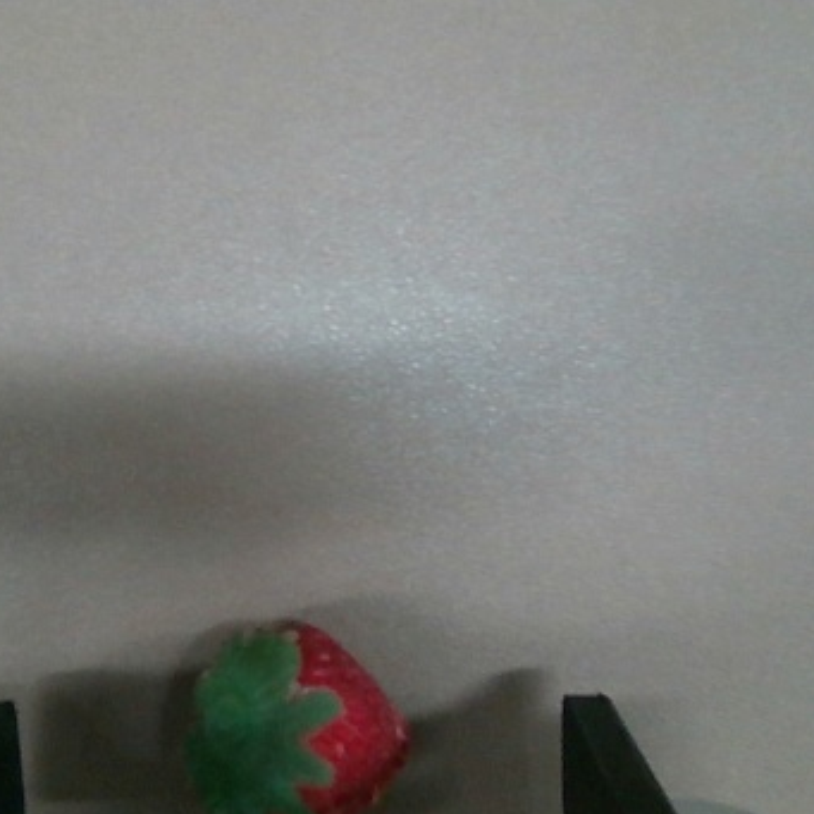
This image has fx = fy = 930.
**Question:** I'm about to grab the strawberry. How wide is it?
**Answer:** 1.2 in

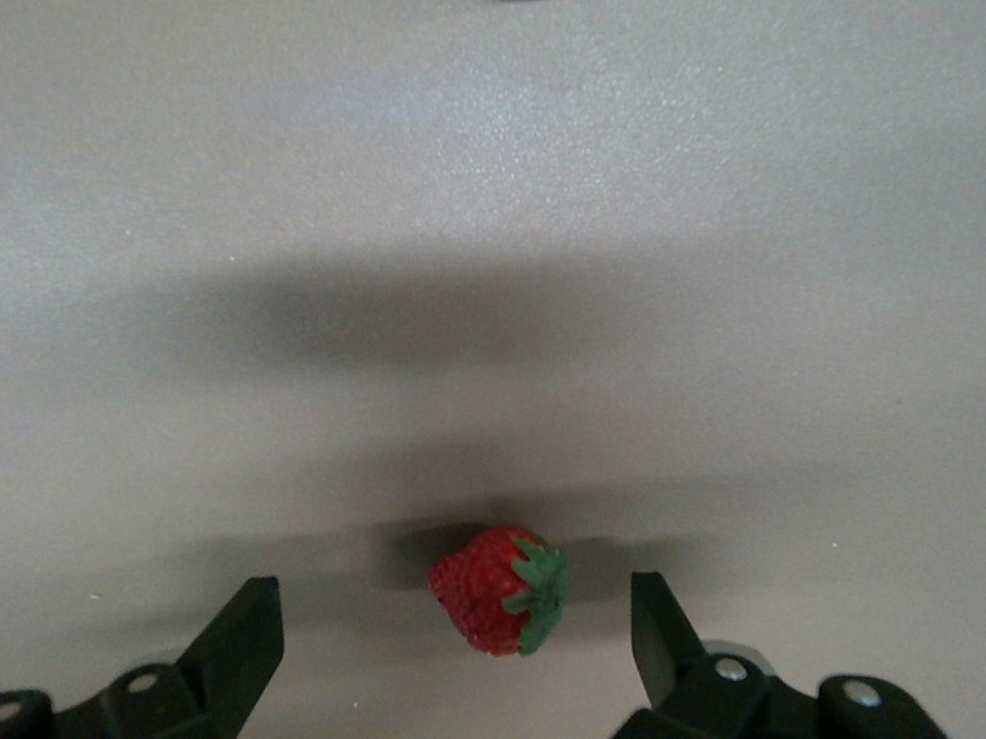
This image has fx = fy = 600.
**Question:** I'm about to grab the red strawberry. How wide is it?
**Answer:** 1.3 in

